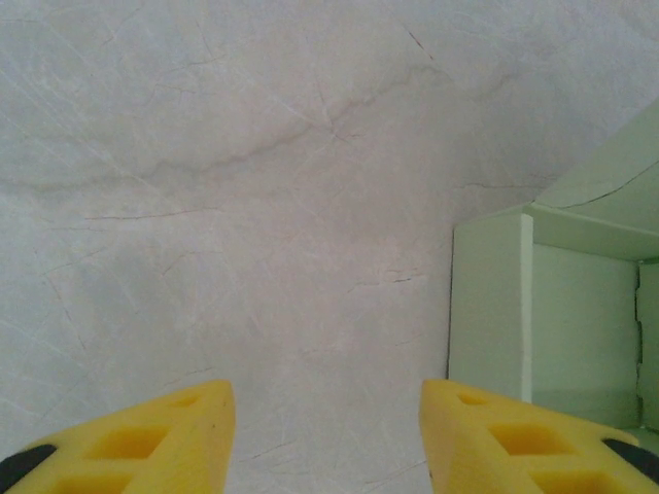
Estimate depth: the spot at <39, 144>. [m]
0.127 m
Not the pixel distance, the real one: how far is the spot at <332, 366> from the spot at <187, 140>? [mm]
102 mm
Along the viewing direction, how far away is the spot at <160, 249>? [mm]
139 mm
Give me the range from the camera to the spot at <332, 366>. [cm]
16.1 cm
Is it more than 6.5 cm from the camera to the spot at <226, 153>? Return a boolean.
true
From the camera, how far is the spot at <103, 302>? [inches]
5.1 in
